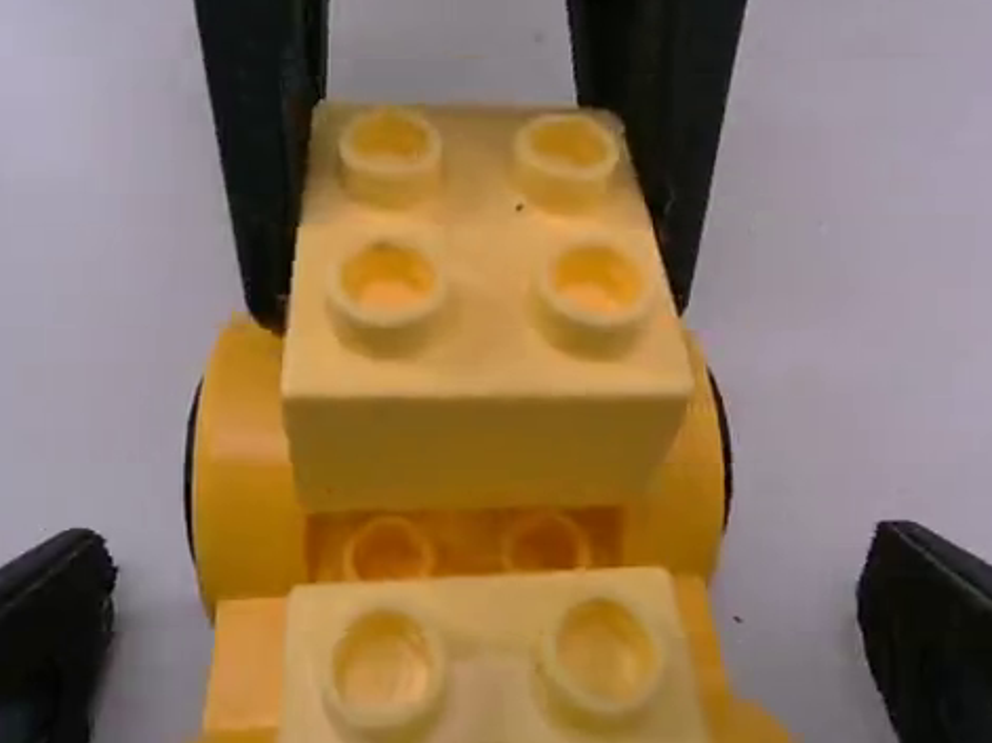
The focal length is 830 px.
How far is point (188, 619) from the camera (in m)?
0.102
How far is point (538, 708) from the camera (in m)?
0.061
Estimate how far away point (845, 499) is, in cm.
11.8
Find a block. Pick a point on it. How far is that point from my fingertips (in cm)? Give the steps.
Where the fingertips would meet: at (493, 573), depth ≈ 9.5 cm
Block: at (487, 346), depth ≈ 6.6 cm
Forward = object depth − fingertip depth = 6.6 − 9.5 = -2.9 cm
Right of the fingertips ≈ -0.1 cm
Down from the fingertips ≈ -2.9 cm
Distance = √(forward² + right² + down²) = √((-2.9)² + (-0.1)² + (-2.9)²) = 4.1 cm
